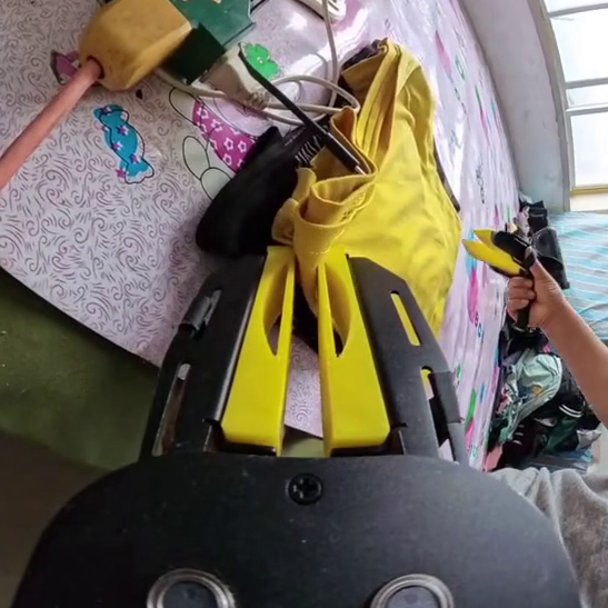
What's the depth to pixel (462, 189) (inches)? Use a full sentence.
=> Pixel (462, 189) appears at a camera distance of 23.2in.
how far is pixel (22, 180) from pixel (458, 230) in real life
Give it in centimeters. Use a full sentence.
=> Measured point to point, pixel (458, 230) and pixel (22, 180) are 50.1cm apart.
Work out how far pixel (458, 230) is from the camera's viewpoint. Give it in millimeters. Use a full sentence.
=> The camera is separated from pixel (458, 230) by 438mm.
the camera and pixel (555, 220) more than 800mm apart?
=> Yes
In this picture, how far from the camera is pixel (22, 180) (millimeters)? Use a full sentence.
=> Measured from the camera, pixel (22, 180) is 90mm away.
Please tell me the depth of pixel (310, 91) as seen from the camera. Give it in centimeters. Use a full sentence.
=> From the lens, pixel (310, 91) is about 21.4cm away.
